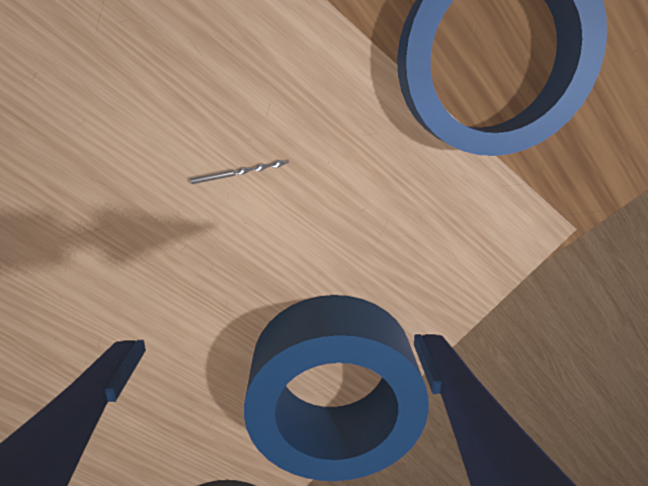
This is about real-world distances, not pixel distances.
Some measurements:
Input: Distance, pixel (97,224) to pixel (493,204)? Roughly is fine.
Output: 10 inches
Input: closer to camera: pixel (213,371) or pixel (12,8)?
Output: Pixel (12,8)
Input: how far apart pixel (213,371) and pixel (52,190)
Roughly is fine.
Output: 6 inches
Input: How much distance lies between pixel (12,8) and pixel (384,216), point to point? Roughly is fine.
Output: 9 inches
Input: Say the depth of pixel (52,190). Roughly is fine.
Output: 10 inches
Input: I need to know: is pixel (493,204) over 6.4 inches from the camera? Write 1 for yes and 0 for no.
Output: 1
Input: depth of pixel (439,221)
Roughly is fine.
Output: 11 inches
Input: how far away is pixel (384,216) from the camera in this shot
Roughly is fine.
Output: 11 inches
